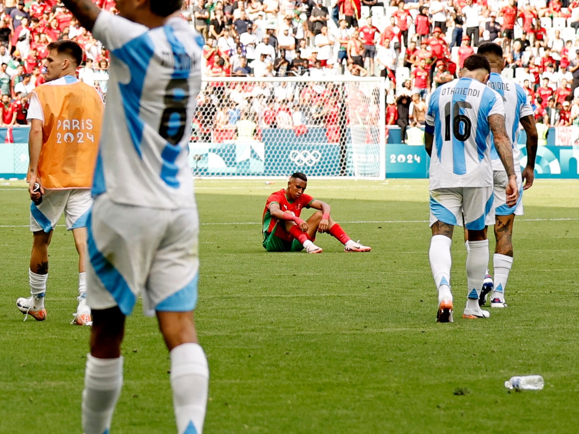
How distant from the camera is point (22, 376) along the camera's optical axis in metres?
18.0

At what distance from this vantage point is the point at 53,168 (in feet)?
76.4

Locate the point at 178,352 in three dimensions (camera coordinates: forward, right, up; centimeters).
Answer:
(1199, -40, -49)

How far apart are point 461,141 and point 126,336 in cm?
376

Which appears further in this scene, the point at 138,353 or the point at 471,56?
the point at 471,56

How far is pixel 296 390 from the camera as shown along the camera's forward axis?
17.2 metres

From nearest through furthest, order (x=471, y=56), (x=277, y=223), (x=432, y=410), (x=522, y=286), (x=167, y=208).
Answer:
(x=167, y=208) < (x=432, y=410) < (x=471, y=56) < (x=522, y=286) < (x=277, y=223)

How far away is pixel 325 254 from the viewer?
120ft

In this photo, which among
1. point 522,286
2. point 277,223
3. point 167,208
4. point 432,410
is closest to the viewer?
point 167,208

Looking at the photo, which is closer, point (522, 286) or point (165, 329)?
point (165, 329)

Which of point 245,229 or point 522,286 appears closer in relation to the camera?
point 522,286

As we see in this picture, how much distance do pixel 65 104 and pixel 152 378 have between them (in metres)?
5.70

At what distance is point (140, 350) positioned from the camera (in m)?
19.9

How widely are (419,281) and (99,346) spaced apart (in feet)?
59.3

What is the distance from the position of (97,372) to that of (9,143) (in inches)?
2383

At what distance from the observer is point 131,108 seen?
1174 cm

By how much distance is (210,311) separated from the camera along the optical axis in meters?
25.0

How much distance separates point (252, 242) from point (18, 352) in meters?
19.8

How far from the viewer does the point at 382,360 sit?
19.6 metres

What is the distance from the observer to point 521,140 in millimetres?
66754

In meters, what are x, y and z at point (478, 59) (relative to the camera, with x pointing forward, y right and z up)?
(23.82, 1.36, 1.14)

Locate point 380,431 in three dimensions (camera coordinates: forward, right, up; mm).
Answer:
(14813, 408, -959)

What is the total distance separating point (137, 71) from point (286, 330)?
11198mm
